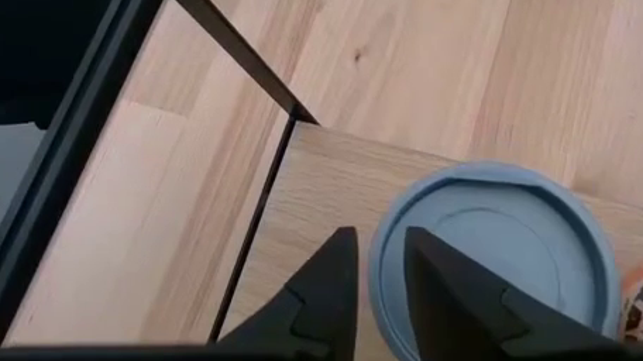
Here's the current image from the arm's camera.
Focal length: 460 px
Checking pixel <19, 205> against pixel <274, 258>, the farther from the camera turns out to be pixel <19, 205>.
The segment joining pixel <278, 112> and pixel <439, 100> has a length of 0.080m.
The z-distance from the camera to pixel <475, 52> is 0.218m.
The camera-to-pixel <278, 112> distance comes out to 0.233m.
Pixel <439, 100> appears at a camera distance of 0.216m.
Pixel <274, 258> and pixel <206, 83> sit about 0.102m from each other.
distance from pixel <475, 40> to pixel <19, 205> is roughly 0.251m
